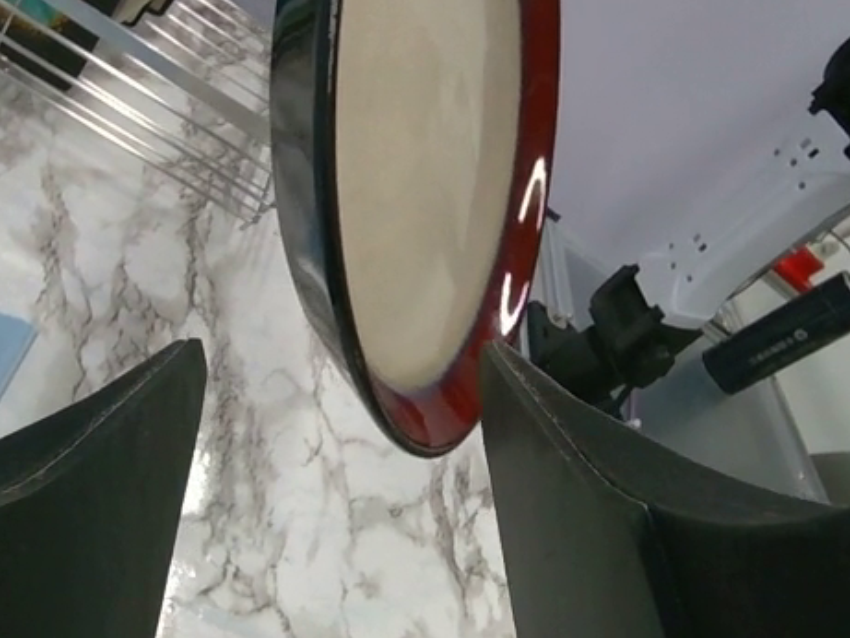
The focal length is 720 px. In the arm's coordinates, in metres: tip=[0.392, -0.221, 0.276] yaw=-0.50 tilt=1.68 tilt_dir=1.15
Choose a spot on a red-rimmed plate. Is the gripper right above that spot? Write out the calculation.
Red-rimmed plate: at (415, 50)
Going straight down, the gripper lands at: (339, 357)
Gap right in the image: about 0.007 m
Gap up in the image: about 0.106 m
Image right, in the arm's axes = (cos(yaw), sin(yaw)) = (cos(-0.50), sin(-0.50)) = (0.878, -0.479)
Image up, in the arm's axes = (-sin(yaw), cos(yaw)) = (0.479, 0.878)
Move = gap right * image right + gap up * image up = 0.007 * (0.878, -0.479) + 0.106 * (0.479, 0.878) = (0.057, 0.090) m
New position = tip + move = (0.392, -0.221) + (0.057, 0.090) = (0.449, -0.131) m
Length of the move = sqrt(0.057^2 + 0.090^2) = 0.107 m
Lined up (within 0.02 m)? 0.107 >= 0.02, so no
